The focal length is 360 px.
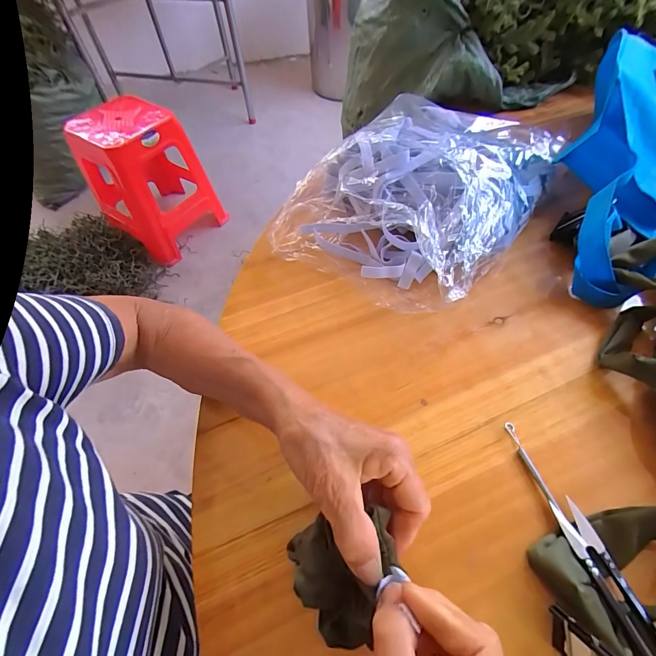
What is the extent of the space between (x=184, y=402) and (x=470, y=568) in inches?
42.28

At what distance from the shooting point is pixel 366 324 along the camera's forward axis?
0.37 metres

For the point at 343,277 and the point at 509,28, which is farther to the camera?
the point at 509,28

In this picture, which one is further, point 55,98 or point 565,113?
point 55,98

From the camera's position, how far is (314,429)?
21.9 cm

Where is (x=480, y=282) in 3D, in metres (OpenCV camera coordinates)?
(0.164, -0.048, 0.383)

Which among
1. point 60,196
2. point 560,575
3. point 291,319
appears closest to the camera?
point 560,575

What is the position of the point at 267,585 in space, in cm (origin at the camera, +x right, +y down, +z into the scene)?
(-4.2, 18.0, 25.1)

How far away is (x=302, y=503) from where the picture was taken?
0.28 metres

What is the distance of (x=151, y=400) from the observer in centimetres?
114.5

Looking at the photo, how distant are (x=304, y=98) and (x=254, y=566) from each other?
2.70 m

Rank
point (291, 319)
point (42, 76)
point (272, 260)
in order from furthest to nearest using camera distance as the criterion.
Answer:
point (42, 76) > point (272, 260) > point (291, 319)

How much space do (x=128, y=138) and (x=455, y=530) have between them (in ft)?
4.68

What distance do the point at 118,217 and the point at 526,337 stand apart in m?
1.56

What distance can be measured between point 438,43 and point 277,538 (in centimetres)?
76.1

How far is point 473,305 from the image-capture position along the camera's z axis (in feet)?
1.21

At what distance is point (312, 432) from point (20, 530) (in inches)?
6.09

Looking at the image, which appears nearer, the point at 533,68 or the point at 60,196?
the point at 533,68

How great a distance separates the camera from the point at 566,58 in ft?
1.97

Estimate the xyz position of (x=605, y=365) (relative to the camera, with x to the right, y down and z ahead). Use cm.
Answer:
(25.0, 3.4, 32.2)

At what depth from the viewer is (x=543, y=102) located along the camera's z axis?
23.42 inches

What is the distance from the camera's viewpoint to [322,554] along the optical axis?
0.21 m

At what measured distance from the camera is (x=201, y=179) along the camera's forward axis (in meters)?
1.48
